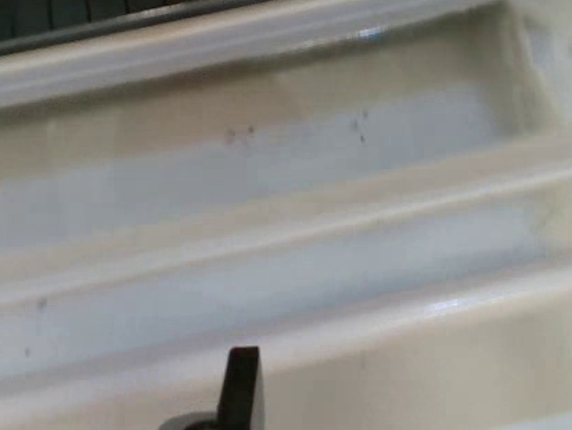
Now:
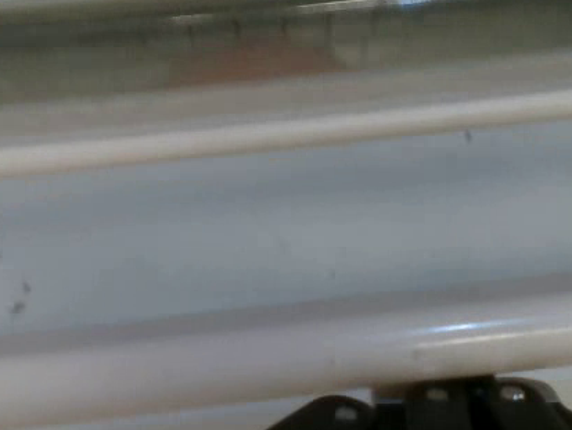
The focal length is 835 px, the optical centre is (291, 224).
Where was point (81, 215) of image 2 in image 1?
[81, 239]
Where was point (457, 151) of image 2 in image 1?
[356, 163]
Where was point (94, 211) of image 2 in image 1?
[91, 235]
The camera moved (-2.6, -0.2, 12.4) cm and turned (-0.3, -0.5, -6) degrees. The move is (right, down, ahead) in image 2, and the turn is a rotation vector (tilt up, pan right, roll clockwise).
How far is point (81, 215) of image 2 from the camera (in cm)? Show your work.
In image 1: (81, 239)
Lens distortion: small
Corrected for the turn = (81, 239) rotated by (0.3, 0.5, 6) degrees = (89, 213)
Shift in x = 89 - 81 = 8 px, too small to triangulate
Estimated depth ~ 35.3 cm
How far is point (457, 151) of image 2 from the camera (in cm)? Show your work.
In image 1: (356, 163)
Lens distortion: small
Corrected for the turn = (356, 163) rotated by (0.3, 0.5, 6) degrees = (370, 166)
Shift in x = 370 - 457 = -87 px
Pixels from centre = 370 - 291 = 79 px
Depth = (focal length * move right - pixels from centre * move ahead) / shift = (835 * (-2.6) - 79 * 12.4) / (-87) = (-2171 - 979.6) / (-87) = -3150.6 / (-87) = 36.2 cm
